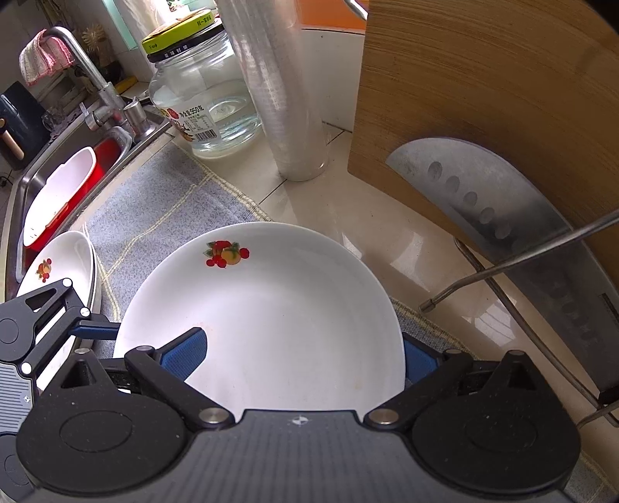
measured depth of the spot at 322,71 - 21 cm
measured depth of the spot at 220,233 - 17 cm
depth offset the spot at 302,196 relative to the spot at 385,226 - 3 cm
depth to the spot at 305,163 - 22 cm
